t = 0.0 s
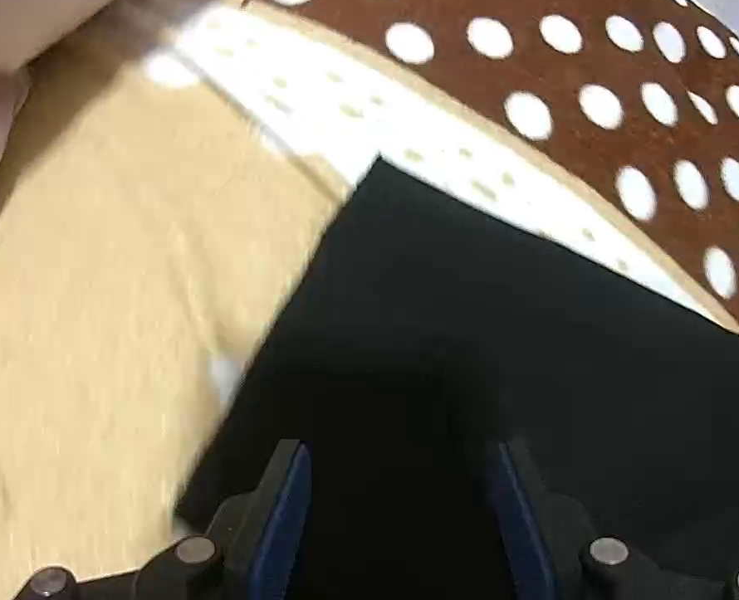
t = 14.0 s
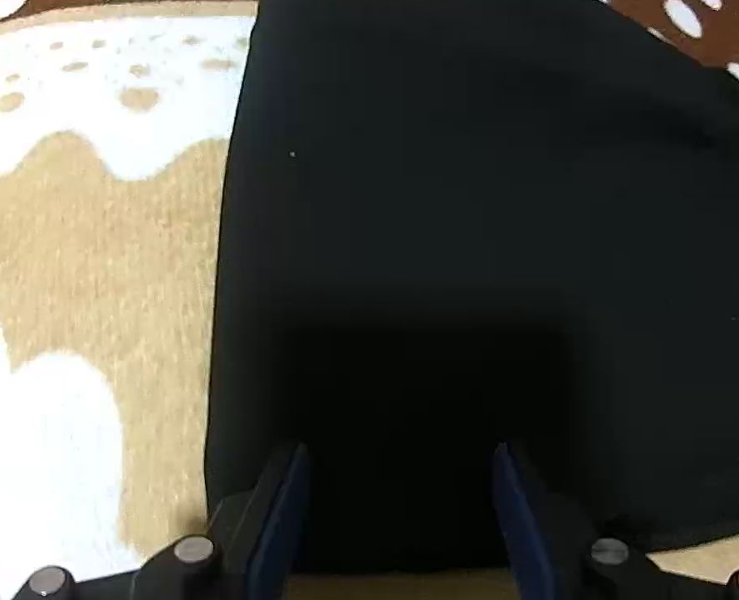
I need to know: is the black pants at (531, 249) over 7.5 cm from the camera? yes
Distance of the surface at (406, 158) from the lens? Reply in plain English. Estimated at 14.7 cm.
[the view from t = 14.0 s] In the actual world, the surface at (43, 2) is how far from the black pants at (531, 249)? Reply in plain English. It's about 23.7 cm.
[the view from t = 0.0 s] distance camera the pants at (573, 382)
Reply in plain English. The camera is 17.7 cm from the pants at (573, 382).
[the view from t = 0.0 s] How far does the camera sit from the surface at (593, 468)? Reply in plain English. Somewhere near 17.2 cm.
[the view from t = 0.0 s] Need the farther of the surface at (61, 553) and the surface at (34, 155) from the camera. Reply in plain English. The more distant is the surface at (34, 155).
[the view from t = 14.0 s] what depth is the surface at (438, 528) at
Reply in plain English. Looks like 12.3 cm.
